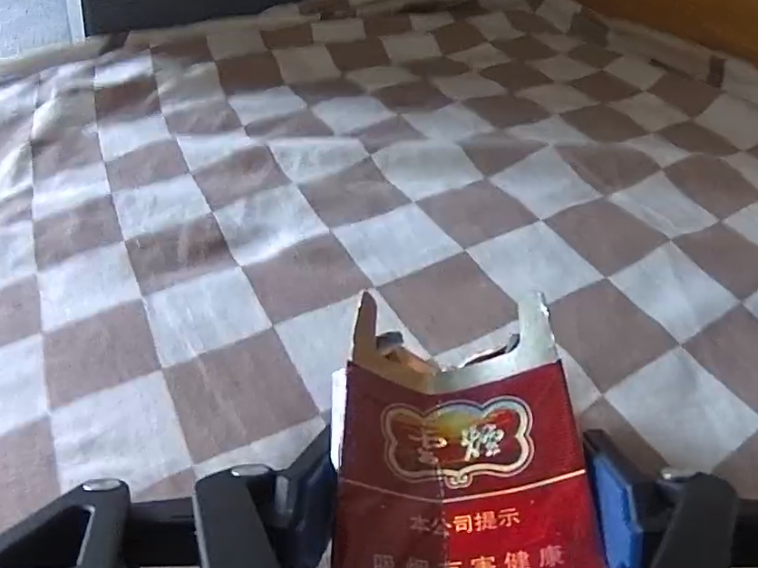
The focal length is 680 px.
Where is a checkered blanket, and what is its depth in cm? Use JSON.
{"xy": [11, 288], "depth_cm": 21.3}
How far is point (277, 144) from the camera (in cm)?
31.2
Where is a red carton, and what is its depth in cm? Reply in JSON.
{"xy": [464, 501], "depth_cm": 12.6}
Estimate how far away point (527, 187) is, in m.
0.290
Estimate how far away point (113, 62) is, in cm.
36.9
